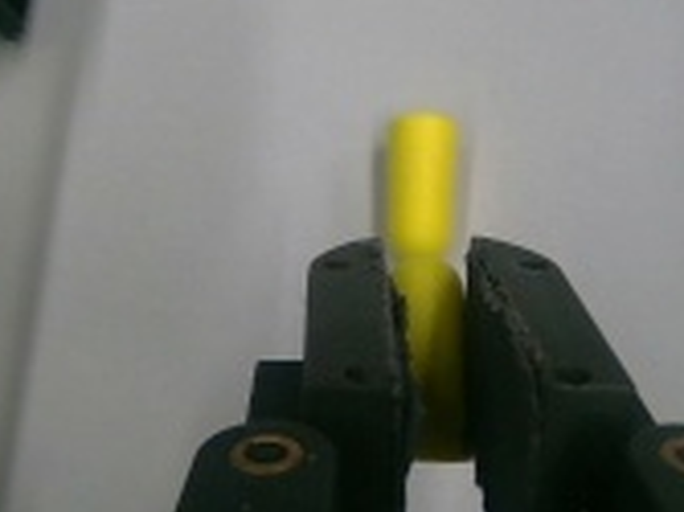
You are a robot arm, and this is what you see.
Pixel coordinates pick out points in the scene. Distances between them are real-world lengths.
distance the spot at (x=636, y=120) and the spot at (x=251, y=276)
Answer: Around 74 millimeters.
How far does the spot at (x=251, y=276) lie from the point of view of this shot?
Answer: It's about 157 millimeters away.
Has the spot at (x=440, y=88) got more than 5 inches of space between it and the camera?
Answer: Yes
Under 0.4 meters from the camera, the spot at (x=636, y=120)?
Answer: Yes
